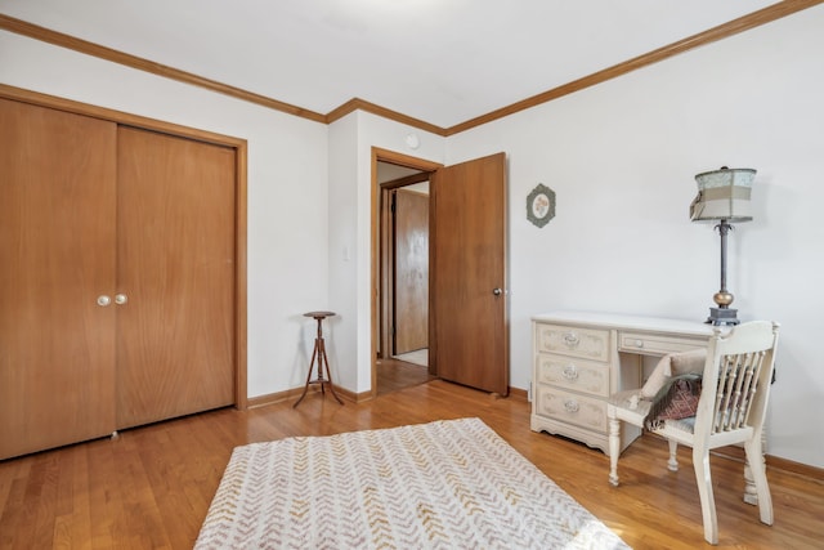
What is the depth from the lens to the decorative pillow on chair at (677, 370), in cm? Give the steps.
Opposite edges: (641, 389), (705, 358)
Actual size parallel to the image plane ≈ 31.6 cm
Apparent size = √((705 - 641)² + (389 - 358)²) = 71 px
Focal length ≈ 390 px
Distance = focal length × actual size / apparent size = 390 × 31.6 / 71 = 173.6 cm
